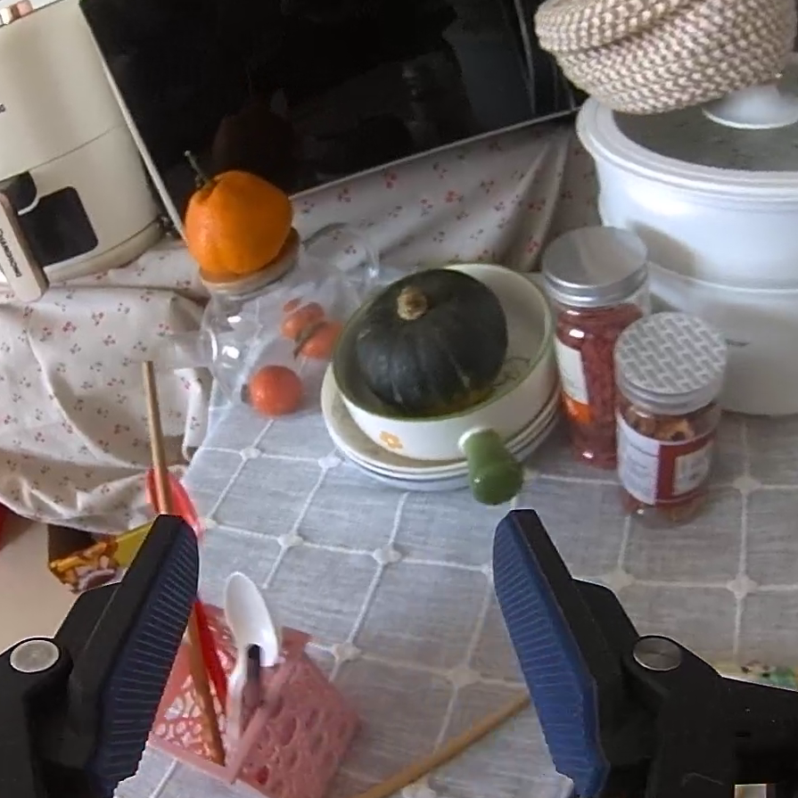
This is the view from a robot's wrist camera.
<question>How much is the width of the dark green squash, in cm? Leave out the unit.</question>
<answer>9.8</answer>
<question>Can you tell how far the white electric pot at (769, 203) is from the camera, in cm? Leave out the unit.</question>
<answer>27.3</answer>
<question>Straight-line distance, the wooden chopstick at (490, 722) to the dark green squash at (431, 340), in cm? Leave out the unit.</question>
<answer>22.4</answer>
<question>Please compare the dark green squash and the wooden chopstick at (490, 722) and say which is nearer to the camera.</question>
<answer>wooden chopstick</answer>
